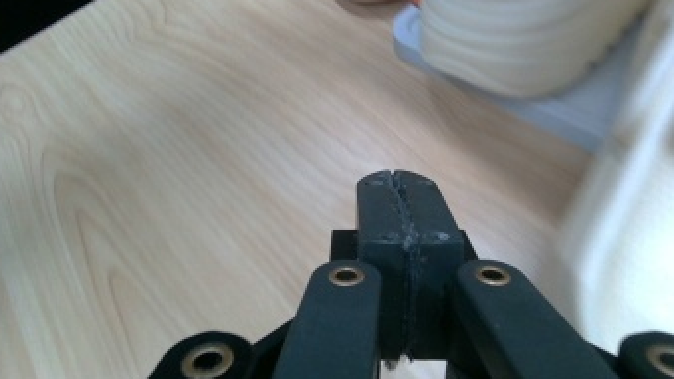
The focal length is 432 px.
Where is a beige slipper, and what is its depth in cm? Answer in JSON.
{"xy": [533, 14], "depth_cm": 17.2}
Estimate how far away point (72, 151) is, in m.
0.26
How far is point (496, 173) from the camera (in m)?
0.20
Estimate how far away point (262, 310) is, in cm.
18.4
